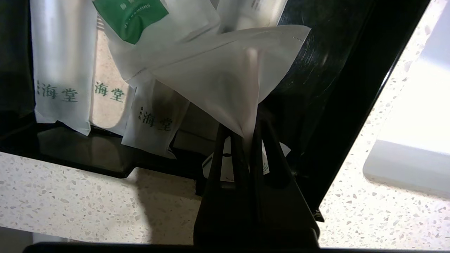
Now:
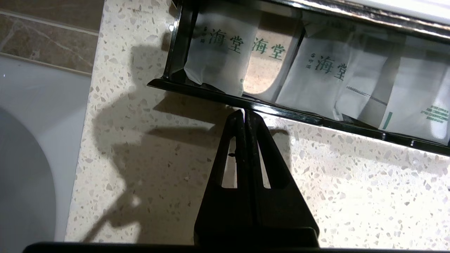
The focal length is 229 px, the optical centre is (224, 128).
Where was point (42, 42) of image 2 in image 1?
out of view
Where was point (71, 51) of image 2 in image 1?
out of view
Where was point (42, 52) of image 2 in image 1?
out of view
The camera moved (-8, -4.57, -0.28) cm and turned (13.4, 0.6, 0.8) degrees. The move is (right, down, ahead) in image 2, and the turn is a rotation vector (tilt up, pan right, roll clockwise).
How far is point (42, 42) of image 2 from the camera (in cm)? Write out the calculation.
Same point in image 1: out of view, so can't triangulate
Estimated depth ≈ 39.9 cm
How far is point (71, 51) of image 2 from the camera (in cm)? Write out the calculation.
Same point in image 1: out of view, so can't triangulate
Estimated depth ≈ 40.0 cm
